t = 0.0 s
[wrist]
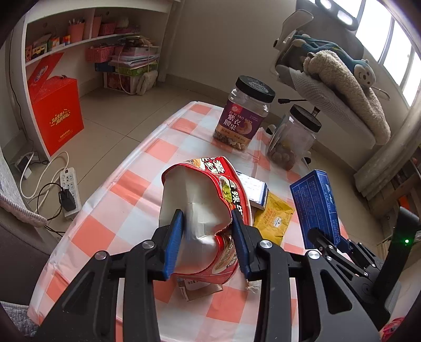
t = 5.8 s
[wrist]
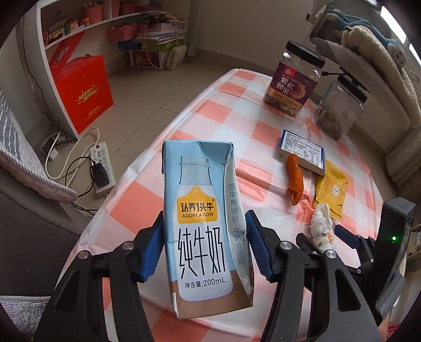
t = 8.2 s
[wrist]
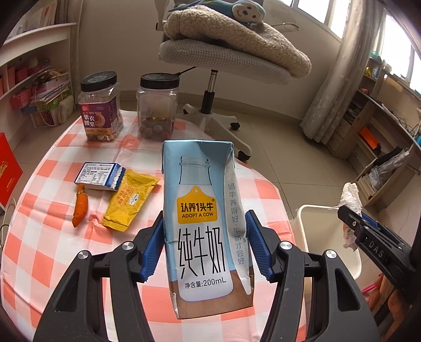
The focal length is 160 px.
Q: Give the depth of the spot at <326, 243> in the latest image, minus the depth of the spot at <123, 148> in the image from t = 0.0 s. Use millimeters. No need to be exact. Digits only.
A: -268
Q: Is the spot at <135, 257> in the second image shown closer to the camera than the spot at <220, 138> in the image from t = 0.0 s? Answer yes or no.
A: Yes
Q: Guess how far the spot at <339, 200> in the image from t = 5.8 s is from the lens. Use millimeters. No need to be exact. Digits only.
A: 218
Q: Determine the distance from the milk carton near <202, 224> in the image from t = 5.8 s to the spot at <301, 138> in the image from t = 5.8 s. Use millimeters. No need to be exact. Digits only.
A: 268
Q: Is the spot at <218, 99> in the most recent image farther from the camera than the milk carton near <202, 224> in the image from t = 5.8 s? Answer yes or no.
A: Yes
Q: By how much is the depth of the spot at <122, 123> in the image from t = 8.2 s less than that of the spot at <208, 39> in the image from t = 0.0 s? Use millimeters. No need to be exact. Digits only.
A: 465
